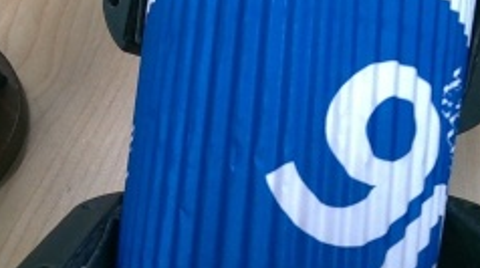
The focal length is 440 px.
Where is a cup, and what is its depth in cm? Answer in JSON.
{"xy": [307, 47], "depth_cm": 5.8}
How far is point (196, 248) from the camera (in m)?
0.063
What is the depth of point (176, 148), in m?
0.064
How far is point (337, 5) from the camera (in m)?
0.059
